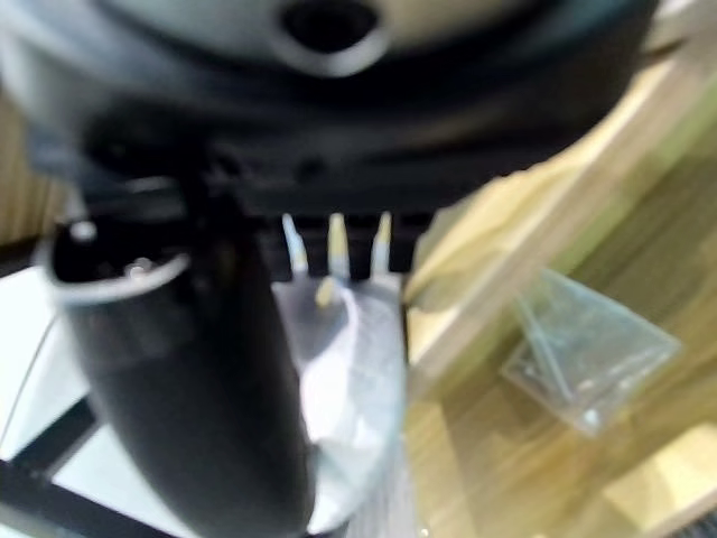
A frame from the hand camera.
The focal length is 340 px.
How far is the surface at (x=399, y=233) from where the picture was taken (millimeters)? About 122 mm
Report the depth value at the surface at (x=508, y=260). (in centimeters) About 14 cm
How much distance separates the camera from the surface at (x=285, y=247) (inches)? About 5 in
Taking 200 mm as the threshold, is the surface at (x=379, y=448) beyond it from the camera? No
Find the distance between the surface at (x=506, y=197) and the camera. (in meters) About 0.16 m
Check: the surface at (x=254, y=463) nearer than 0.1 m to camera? Yes
